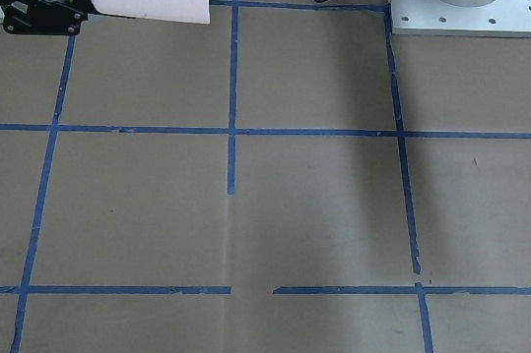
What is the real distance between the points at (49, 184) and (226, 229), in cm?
24.4
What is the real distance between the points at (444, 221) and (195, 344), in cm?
36.2
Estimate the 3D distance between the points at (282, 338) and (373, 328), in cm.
11.2
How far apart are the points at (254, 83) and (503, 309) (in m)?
0.467
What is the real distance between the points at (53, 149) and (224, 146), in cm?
23.3
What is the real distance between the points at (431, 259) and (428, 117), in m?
0.224
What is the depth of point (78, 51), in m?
1.034
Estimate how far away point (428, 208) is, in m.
0.926
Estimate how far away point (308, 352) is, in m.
0.819
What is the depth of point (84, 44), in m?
1.037
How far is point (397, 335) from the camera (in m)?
0.831
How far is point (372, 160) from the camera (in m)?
0.956
